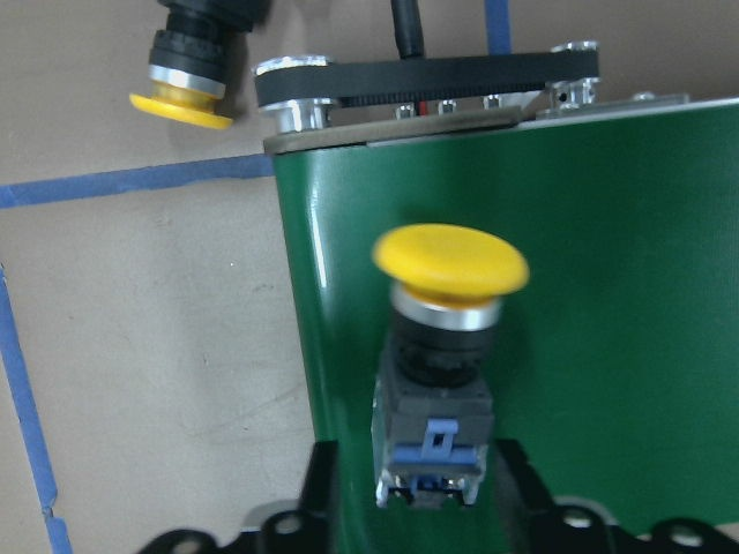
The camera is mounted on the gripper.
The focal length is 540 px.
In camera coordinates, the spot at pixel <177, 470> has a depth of 265mm.
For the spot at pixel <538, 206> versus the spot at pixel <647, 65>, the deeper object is the spot at pixel <647, 65>.
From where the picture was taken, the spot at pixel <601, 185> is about 172mm away.
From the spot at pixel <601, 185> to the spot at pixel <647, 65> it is 100mm.
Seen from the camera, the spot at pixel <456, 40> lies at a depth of 229mm.
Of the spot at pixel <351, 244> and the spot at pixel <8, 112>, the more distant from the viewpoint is the spot at pixel <8, 112>.
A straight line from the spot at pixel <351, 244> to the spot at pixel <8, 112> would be 173mm long.
